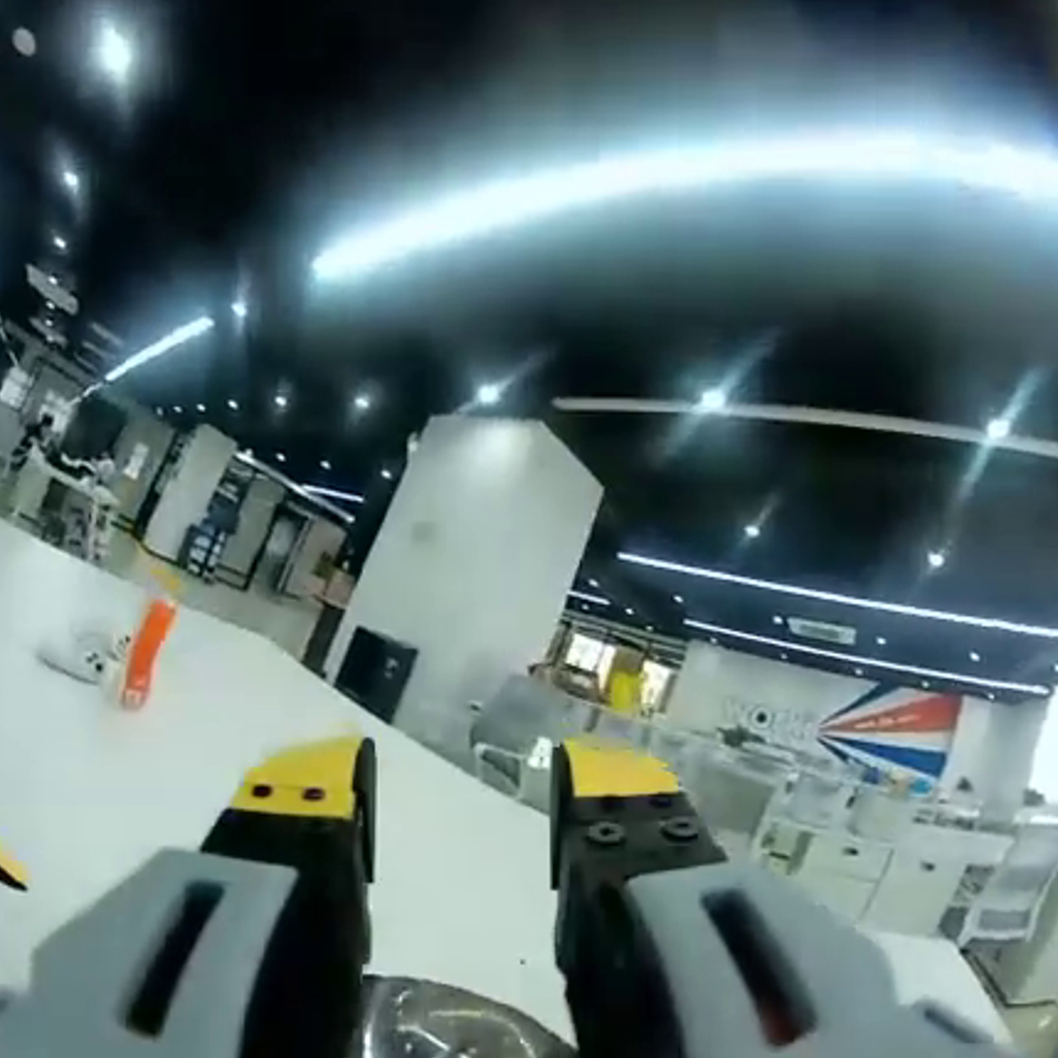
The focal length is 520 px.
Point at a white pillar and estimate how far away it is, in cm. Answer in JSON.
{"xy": [482, 538], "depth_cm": 332.5}
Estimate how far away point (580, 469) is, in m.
4.03
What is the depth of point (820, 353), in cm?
219.5
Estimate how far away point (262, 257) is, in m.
3.26
